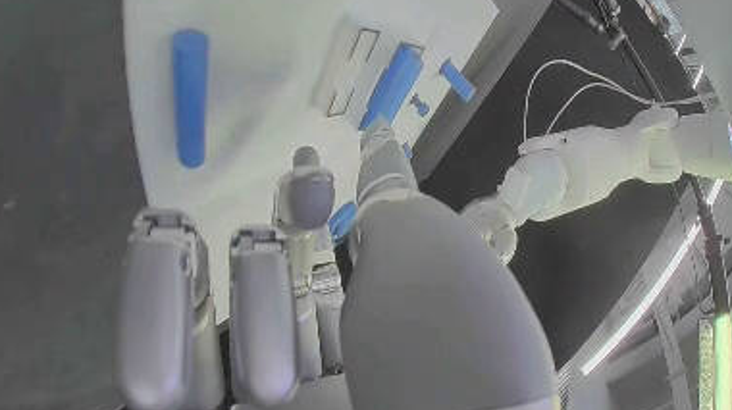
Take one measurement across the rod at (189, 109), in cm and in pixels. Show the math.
Physical span ≈ 4.9 cm
Edges: (189, 29), (189, 168)
Span in the image = 168 - 29 = 139 px
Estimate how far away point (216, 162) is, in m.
0.14
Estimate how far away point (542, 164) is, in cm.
35.6
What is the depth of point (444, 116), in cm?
46.6
